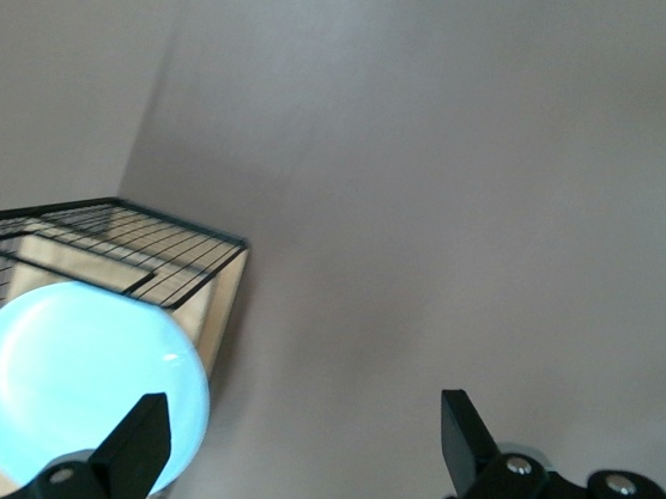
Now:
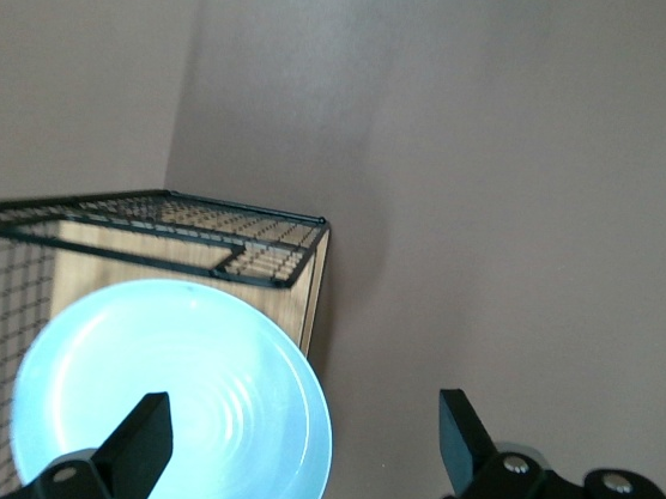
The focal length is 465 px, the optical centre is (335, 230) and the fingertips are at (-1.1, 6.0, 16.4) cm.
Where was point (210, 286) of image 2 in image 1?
[123, 300]
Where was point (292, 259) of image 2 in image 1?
[191, 284]
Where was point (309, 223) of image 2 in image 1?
[233, 242]
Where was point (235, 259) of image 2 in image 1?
[146, 282]
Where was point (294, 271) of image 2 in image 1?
[183, 297]
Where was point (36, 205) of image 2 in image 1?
[7, 216]
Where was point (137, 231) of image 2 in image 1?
[83, 249]
